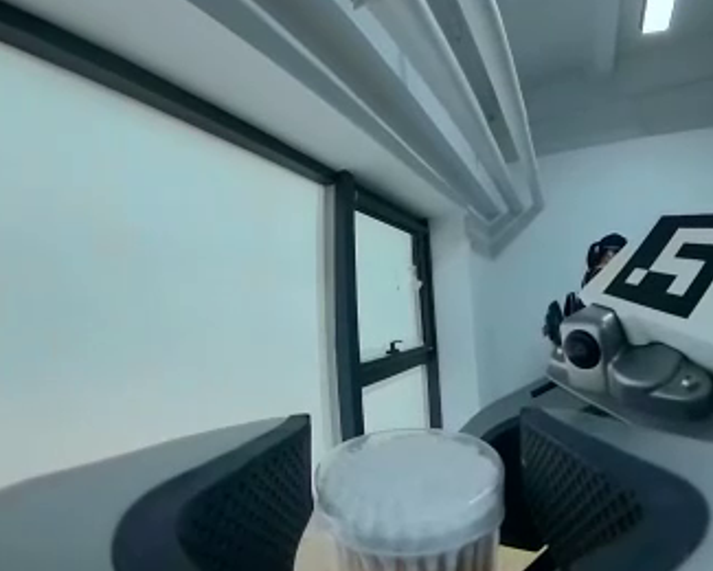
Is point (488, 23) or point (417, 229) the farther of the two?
point (417, 229)

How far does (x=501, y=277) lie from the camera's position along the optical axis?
2867 mm

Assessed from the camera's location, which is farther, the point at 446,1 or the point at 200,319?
the point at 446,1

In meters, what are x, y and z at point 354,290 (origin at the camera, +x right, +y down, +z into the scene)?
(-0.010, 0.024, 1.430)

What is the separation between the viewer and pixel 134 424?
764 millimetres

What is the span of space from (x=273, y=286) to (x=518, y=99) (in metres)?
1.266

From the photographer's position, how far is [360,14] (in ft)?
2.703

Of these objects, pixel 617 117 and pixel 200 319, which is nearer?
pixel 200 319

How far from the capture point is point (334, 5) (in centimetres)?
78.8

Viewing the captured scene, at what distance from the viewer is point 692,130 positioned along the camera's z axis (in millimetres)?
1876

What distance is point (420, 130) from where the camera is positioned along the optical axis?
148.2cm

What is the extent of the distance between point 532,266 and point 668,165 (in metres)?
1.598

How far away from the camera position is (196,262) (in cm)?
96.6

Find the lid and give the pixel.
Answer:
(411,484)

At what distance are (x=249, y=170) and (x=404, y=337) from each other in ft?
4.064

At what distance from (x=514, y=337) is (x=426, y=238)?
1368mm

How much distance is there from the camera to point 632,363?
10.6 cm

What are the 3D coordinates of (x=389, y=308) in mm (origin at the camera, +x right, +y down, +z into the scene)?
(176, 126, 1788)
